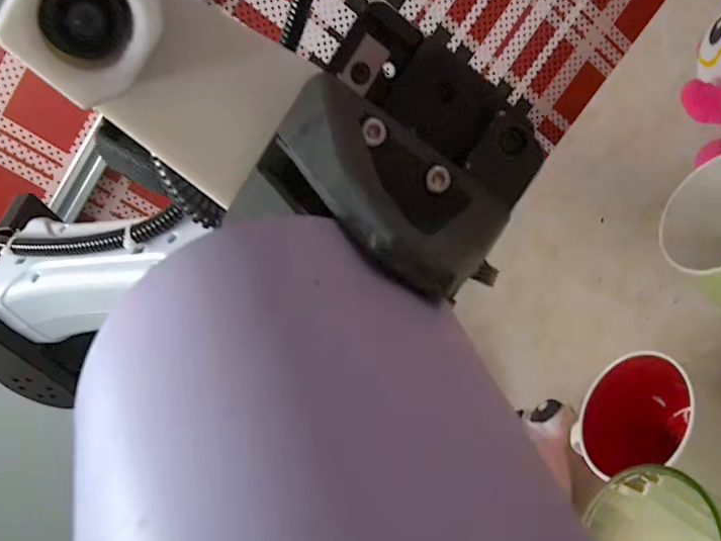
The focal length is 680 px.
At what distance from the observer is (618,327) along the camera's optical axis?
579 mm

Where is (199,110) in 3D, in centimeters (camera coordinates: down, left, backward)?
(-4.0, 4.3, -18.3)

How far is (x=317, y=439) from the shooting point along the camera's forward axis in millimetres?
83

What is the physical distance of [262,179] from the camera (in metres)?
0.183

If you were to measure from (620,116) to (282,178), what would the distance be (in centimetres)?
61.6

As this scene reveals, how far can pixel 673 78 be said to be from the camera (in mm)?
668

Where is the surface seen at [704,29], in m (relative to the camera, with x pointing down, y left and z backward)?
(-0.224, -0.344, -0.663)

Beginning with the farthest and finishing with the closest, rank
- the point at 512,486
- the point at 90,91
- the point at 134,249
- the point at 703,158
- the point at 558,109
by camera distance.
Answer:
1. the point at 558,109
2. the point at 703,158
3. the point at 134,249
4. the point at 90,91
5. the point at 512,486

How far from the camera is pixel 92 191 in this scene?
769 millimetres

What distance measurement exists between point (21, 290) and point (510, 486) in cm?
40.7

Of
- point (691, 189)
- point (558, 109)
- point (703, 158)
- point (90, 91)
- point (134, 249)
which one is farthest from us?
point (558, 109)

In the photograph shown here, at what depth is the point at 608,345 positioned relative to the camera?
580mm

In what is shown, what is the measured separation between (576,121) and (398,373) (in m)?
0.739

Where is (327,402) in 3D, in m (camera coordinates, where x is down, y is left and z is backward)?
(0.016, 0.004, -0.088)

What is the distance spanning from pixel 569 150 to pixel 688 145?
0.542 ft

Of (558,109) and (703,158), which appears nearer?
(703,158)

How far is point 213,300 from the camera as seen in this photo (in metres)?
0.107

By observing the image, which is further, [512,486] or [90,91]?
[90,91]

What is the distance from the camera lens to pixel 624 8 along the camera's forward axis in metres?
0.808

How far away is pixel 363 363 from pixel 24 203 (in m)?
0.436

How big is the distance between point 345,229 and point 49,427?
3.019 ft

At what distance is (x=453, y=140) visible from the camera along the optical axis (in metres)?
0.194
